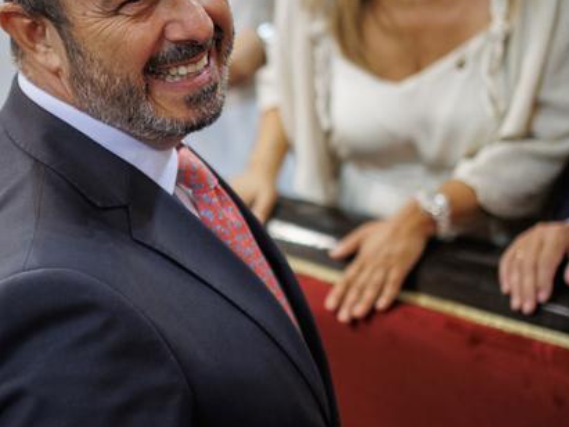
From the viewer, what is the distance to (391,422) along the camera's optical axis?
1.83m

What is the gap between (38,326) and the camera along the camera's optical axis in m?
1.00

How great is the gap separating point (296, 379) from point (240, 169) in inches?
67.4

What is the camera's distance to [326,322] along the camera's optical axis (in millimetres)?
1842

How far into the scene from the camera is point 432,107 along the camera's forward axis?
2126mm

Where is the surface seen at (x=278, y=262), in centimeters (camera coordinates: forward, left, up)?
(142, 1, -5)

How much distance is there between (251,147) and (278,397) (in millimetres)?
1738

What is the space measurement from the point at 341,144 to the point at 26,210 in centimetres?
120

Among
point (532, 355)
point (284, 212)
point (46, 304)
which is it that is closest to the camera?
point (46, 304)

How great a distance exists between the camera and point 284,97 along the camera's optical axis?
2.24 metres

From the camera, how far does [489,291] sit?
5.78ft

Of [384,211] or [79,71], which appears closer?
[79,71]

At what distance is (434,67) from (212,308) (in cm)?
109

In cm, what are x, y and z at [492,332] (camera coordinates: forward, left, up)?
(172, -26, -15)

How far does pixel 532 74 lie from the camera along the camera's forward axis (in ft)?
6.76

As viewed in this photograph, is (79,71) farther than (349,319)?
No

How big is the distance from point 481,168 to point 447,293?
0.32m

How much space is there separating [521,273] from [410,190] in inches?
19.6

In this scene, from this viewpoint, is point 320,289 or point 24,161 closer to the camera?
point 24,161

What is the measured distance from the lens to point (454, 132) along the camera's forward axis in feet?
6.99

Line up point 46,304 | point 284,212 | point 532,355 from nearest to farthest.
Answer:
point 46,304 → point 532,355 → point 284,212

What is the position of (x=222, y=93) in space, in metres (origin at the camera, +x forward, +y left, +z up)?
(1.17, 0.06, 0.11)

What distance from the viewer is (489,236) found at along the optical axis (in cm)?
213
